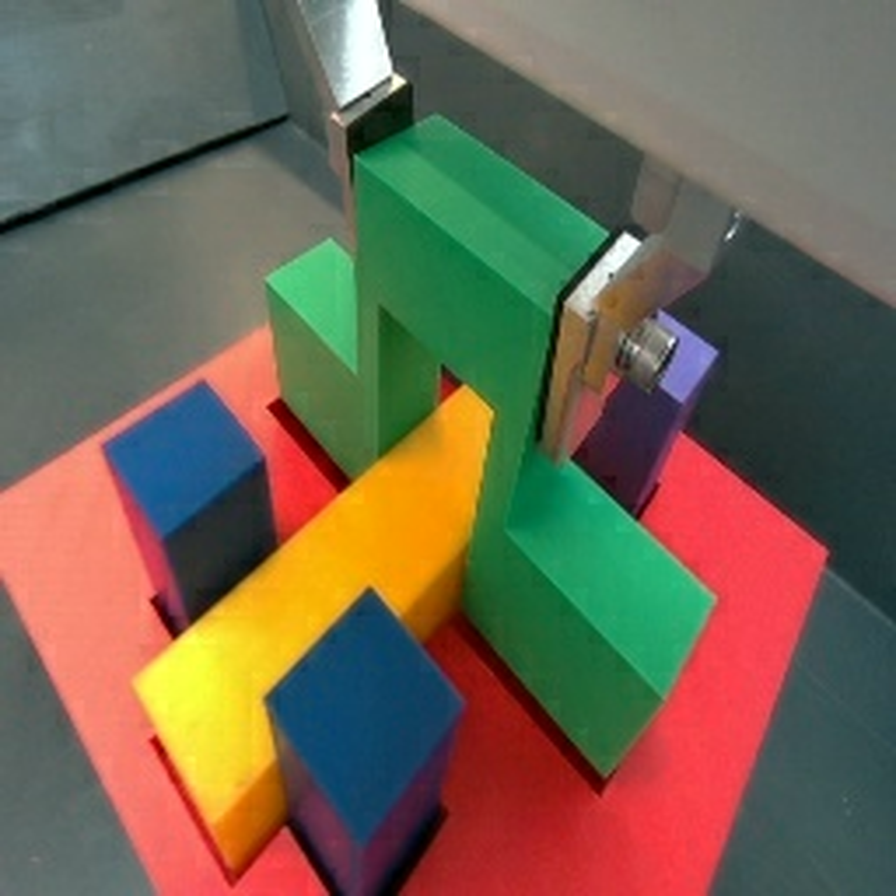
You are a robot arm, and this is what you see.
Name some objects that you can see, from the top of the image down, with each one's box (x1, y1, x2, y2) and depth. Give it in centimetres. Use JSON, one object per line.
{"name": "purple block", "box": [574, 312, 718, 514], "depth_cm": 19.3}
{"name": "red board", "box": [0, 329, 826, 896], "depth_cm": 15.5}
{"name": "blue block", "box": [105, 382, 276, 630], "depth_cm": 13.4}
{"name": "yellow block", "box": [136, 388, 490, 875], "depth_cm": 16.8}
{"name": "blue block", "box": [266, 592, 462, 896], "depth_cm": 10.9}

